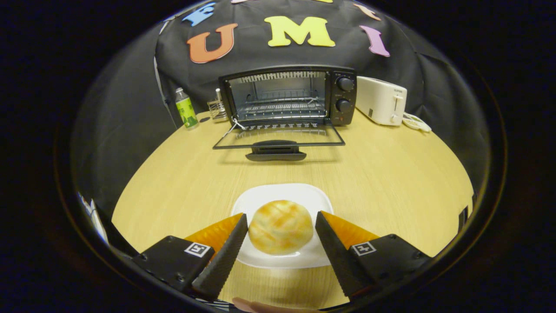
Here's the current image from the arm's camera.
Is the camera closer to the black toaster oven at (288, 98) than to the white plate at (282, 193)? No
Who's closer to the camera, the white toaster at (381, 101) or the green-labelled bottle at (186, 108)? The white toaster
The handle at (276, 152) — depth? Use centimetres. 26.5 centimetres
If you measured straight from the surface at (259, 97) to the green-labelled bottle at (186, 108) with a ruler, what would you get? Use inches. 11.3 inches
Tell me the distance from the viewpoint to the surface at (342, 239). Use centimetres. 8.5 centimetres
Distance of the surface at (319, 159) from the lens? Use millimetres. 269 millimetres
